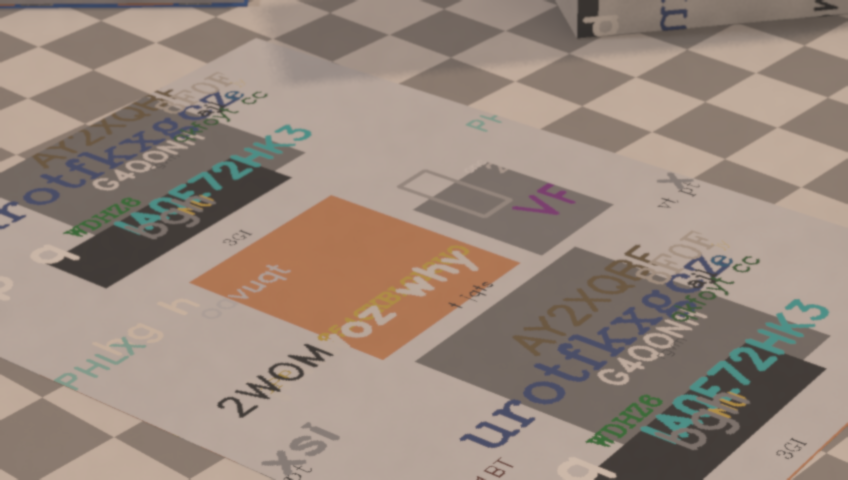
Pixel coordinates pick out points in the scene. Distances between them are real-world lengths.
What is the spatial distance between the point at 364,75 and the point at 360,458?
0.781ft

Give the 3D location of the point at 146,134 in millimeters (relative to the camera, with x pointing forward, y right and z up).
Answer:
(821, -94, 36)

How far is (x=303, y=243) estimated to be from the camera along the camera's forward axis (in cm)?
75.5

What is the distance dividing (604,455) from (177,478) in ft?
0.376

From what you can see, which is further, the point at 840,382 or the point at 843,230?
the point at 843,230

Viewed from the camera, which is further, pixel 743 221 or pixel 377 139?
pixel 377 139

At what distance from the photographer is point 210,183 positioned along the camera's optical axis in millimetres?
790

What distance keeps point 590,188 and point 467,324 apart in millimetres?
93

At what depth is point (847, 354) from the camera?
2.278 ft

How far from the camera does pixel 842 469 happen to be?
645 millimetres

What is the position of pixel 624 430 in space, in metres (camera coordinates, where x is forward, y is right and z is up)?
(0.662, 0.055, -0.052)

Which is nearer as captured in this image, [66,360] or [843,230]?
[66,360]

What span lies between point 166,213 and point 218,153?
0.142 ft

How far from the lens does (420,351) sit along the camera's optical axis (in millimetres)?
699

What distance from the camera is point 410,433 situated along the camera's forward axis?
66.2 cm

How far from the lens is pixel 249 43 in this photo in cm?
88.4

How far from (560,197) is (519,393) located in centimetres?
11.6

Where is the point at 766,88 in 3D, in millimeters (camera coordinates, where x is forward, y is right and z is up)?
(846, 120, 53)

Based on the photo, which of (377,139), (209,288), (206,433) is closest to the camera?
(206,433)

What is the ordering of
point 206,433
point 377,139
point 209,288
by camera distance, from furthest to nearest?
1. point 377,139
2. point 209,288
3. point 206,433

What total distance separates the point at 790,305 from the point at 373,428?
13.8 centimetres

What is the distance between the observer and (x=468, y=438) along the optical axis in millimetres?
660

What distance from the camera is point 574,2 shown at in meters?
0.881
